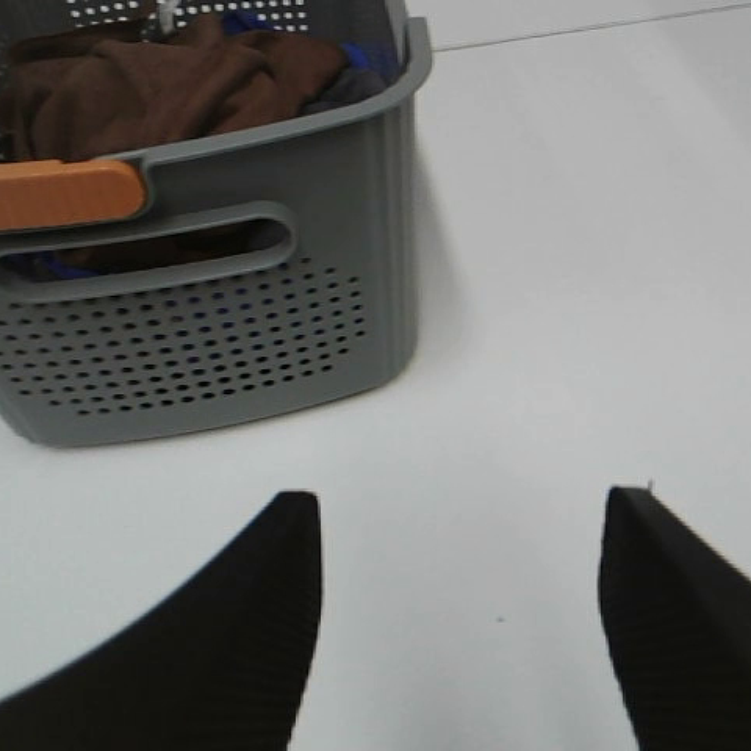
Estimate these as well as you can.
Query: Quick one: fingertip distance to the towel located at (150, 86)? Measure in centimetres. Answer in JSON.
Result: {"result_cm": 37.6}
Query: Quick check: fingertips to the grey basket located at (197, 335), along the approach axis, how far? Measure in centimetres. Answer in JSON.
Result: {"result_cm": 24.7}
Query: how far is the grey basket located at (197, 335) off the gripper centerline, left or right? Measure in centimetres. Answer in JSON. Positive means right.
Result: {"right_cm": -12.1}
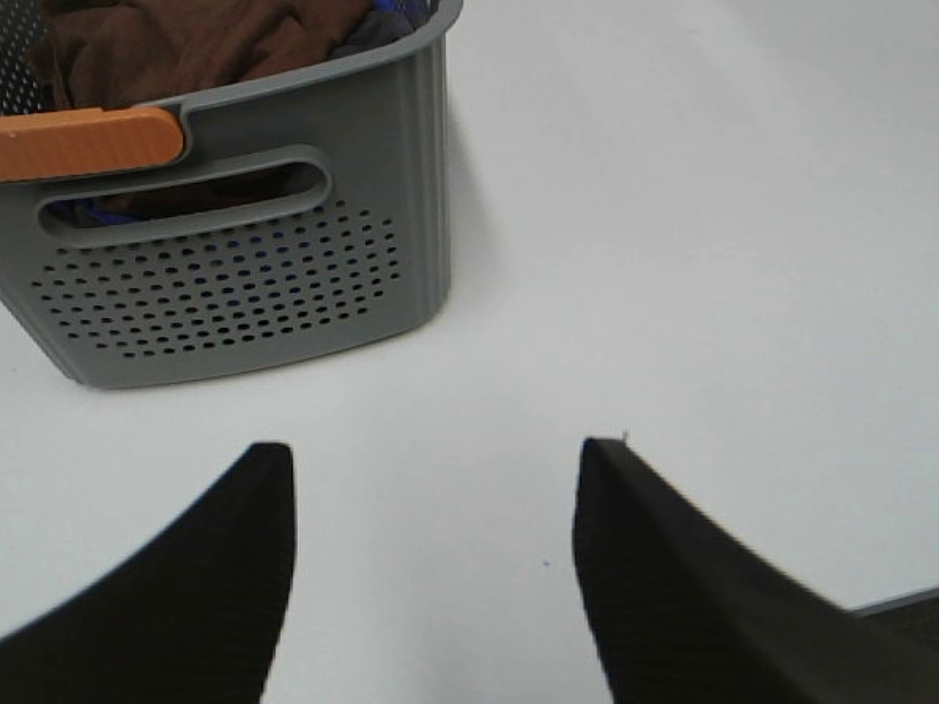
Query: Quick one: fingertip distance to the dark brown plush towel located at (199, 25)? Measure in centimetres. Answer in JSON.
Result: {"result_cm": 37.2}
Query: Quick check: fingertips to the orange handle located at (59, 142), along the approach axis, how far? Measure in centimetres. Answer in JSON.
Result: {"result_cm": 19.2}
Query: how far is the orange handle located at (59, 142) off the gripper centerline, left or right? Measure in centimetres. Answer in JSON. Use signs: + is right.
Result: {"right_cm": -13.5}
